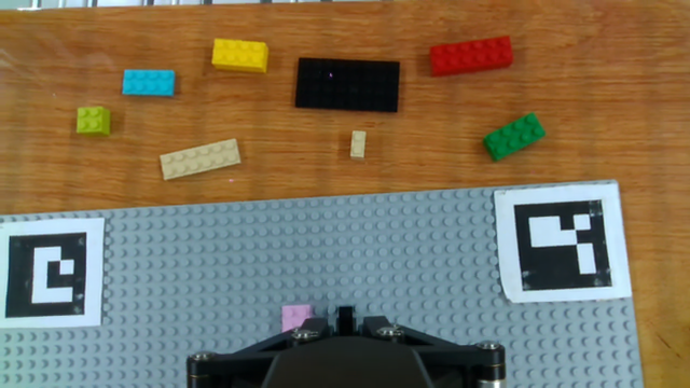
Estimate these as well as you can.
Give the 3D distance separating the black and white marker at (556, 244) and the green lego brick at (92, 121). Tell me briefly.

29.4 cm

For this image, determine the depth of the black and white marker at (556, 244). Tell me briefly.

28.6 cm.

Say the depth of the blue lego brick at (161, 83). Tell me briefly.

31.4 cm or so.

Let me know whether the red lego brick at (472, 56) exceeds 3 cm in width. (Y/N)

N

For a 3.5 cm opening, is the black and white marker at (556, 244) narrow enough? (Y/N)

N

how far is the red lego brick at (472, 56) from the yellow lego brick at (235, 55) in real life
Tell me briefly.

approx 14.7 cm

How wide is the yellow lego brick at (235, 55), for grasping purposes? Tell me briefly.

1.9 cm or so.

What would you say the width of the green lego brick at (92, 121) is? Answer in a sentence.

I'd estimate 1.9 cm.

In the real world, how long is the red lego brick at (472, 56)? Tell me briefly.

Roughly 4.8 cm at its longest.

